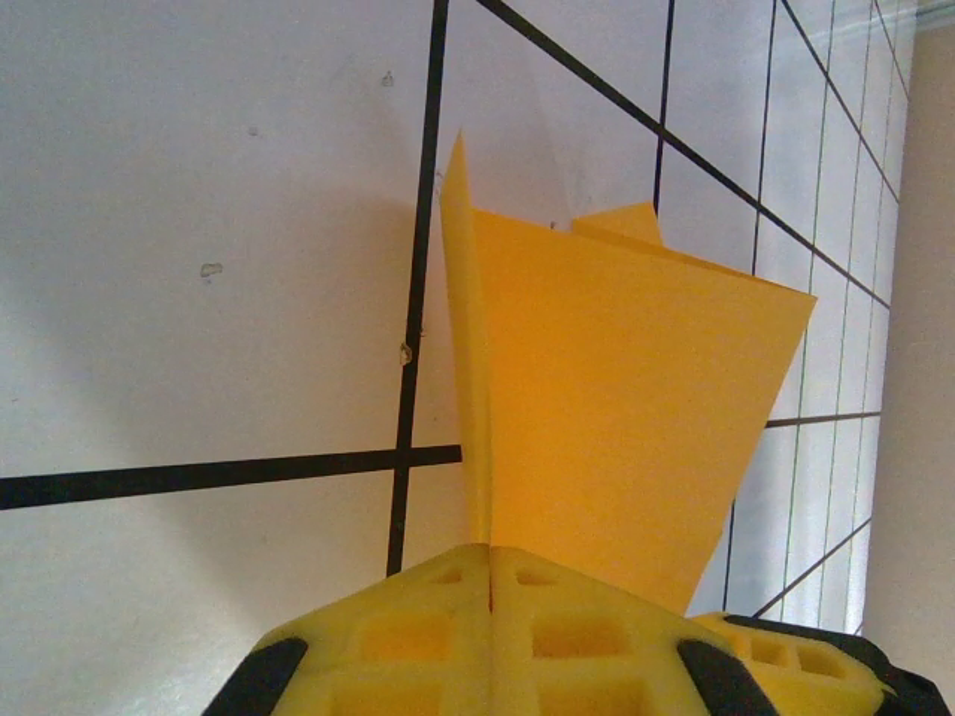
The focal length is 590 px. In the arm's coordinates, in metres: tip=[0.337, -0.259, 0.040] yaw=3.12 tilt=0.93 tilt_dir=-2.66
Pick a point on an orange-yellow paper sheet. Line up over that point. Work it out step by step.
Orange-yellow paper sheet: at (637, 488)
Where the gripper would land: (364, 532)
Offset right in the picture ≈ 0.081 m
Offset up in the picture ≈ -0.005 m (as if seen from straight overhead; perspective puts the point's pixel above the landing spot)
Picture right, in the arm's axes = (cos(yaw), sin(yaw)) = (cos(3.12), sin(3.12)) = (-1.000, 0.022)
Picture up, in the arm's axes = (-sin(yaw), cos(yaw)) = (-0.022, -1.000)
Move = offset right * picture right + offset up * picture up = 0.081 * (-1.000, 0.022) + (-0.005) * (-0.022, -1.000) = (-0.081, 0.007) m
New position = tip + move = (0.337, -0.259) + (-0.081, 0.007) = (0.256, -0.252) m
Length of the move = sqrt((-0.081)^2 + 0.007^2) = 0.081 m
Lined up to begin with (within 0.02 m)? 0.081 >= 0.02, so no
